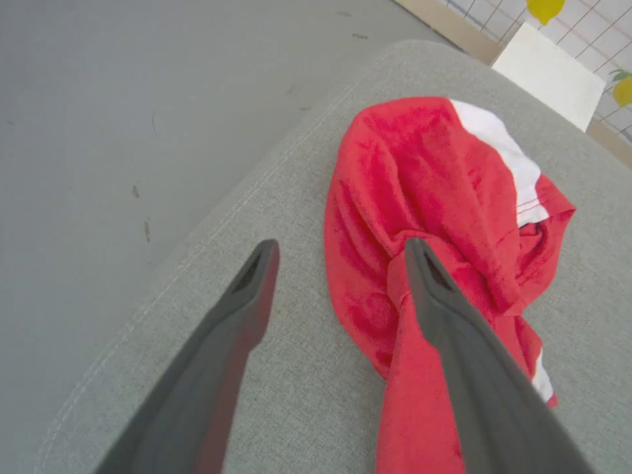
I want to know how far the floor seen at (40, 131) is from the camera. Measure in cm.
60.7 cm.
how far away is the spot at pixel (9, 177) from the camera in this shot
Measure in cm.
57.7 cm.
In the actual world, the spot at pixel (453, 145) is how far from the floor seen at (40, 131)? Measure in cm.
75.0 cm.
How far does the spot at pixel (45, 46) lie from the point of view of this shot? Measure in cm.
67.7 cm.
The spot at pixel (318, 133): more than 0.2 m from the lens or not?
Yes.
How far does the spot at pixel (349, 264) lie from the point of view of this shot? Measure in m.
0.198 m.
